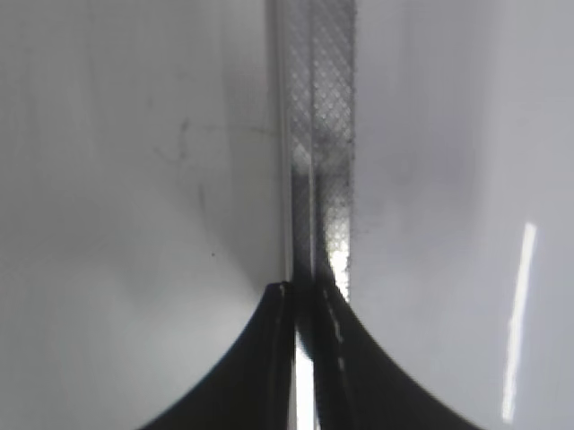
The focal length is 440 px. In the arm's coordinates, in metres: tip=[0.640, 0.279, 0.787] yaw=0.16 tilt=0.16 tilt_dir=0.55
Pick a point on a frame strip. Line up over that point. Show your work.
Frame strip: pixel (318, 134)
Going straight down, the gripper lands at: (292, 307)
Gap right in the picture ≈ 0.006 m
Gap up in the picture ≈ 0.050 m
Picture right, in the arm's axes = (cos(yaw), sin(yaw)) = (cos(0.16), sin(0.16)) = (0.987, 0.159)
Picture up, in the arm's axes = (-sin(yaw), cos(yaw)) = (-0.159, 0.987)
Move = gap right · picture right + gap up · picture up = 0.006 · (0.987, 0.159) + 0.050 · (-0.159, 0.987) = (-0.002, 0.050) m
Goal = tip + move = (0.640, 0.279) + (-0.002, 0.050) = (0.638, 0.329) m
Distance to move = √((-0.002)² + 0.050²) = 0.050 m
Lined up before moving (within 0.02 m)? 0.050 ≥ 0.02, so no
